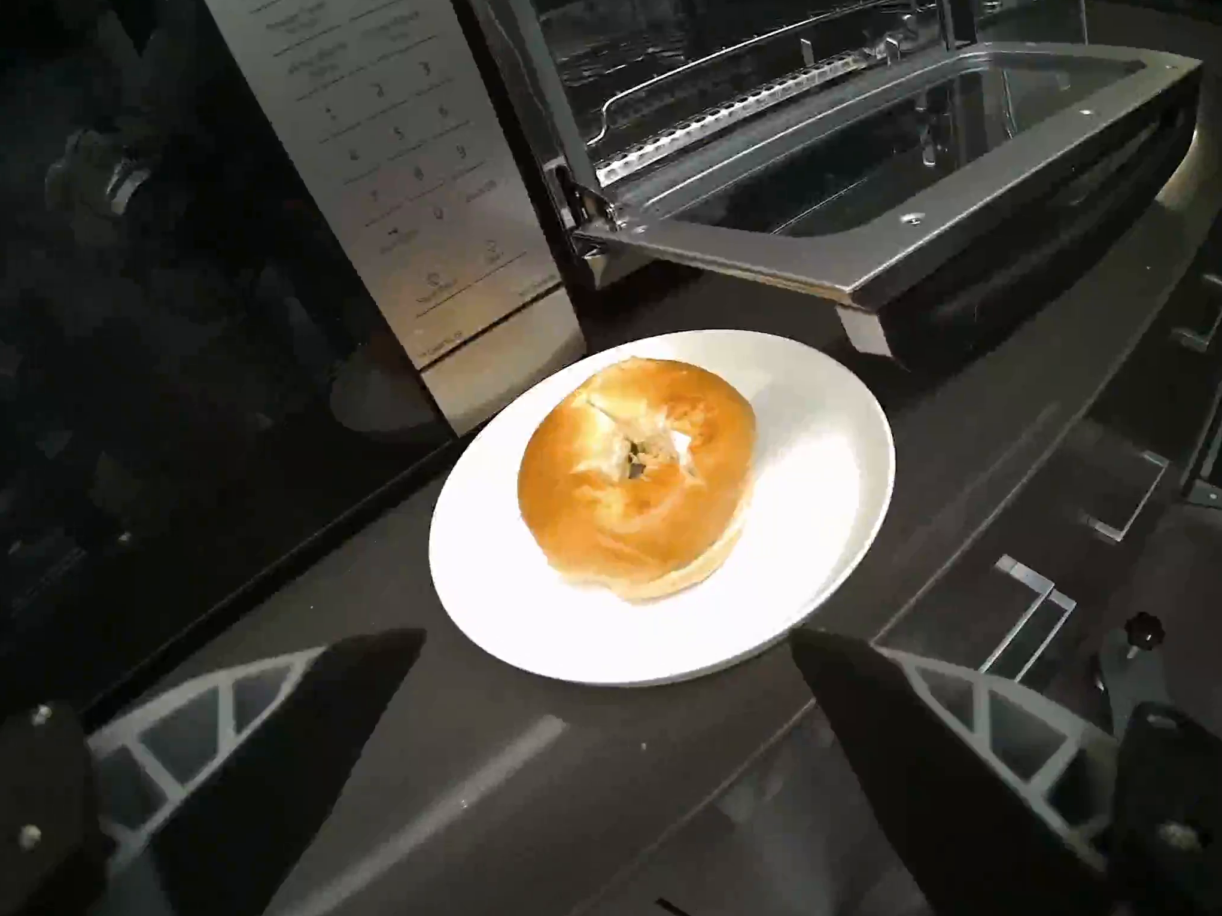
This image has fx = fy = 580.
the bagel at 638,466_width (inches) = 3
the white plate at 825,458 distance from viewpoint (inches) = 9
